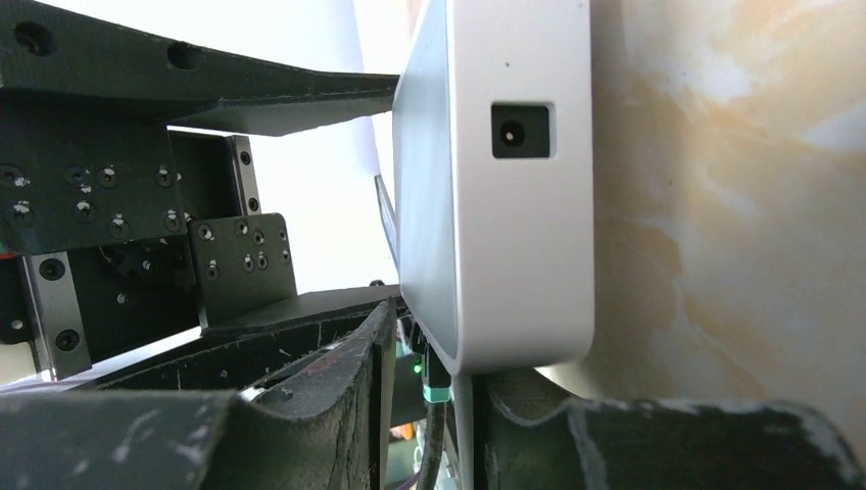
(1) Determine whether the small white box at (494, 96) is within 2in of the end-effector fingertips. Return a boolean.
Solution: false
